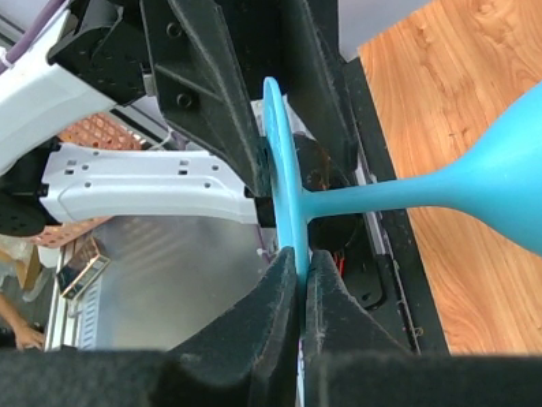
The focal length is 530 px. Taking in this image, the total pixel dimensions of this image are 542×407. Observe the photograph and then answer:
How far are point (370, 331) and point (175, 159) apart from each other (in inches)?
16.96

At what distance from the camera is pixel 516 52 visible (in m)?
0.547

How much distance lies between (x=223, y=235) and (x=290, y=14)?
1.761 feet

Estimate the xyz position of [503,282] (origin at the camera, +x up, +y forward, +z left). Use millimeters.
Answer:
(-70, 455, -207)

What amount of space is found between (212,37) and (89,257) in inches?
30.38

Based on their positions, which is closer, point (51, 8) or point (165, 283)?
point (51, 8)

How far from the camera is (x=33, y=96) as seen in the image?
0.376 m

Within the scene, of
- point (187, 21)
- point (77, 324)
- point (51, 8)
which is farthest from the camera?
point (77, 324)

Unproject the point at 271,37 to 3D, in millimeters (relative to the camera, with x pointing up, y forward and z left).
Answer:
(69, 220, 0)

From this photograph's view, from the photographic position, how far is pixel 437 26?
63.9cm

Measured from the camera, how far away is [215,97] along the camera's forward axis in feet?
0.659

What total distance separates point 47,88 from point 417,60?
437 mm

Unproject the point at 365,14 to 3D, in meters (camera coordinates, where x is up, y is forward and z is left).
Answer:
(0.263, 0.723, -0.131)

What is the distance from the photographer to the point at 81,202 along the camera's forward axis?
500mm

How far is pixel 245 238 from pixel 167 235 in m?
0.163

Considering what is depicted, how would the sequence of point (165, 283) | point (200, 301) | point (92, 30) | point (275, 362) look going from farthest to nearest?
1. point (165, 283)
2. point (200, 301)
3. point (92, 30)
4. point (275, 362)

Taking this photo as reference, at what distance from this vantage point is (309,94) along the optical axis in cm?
20.2

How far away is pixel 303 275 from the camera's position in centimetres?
12.3

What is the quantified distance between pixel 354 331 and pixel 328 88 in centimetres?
11.5

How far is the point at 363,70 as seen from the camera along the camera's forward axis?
69.5cm

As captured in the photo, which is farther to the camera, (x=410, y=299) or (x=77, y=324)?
(x=77, y=324)

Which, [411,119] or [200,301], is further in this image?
[200,301]

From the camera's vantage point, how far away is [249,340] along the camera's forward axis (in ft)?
0.276
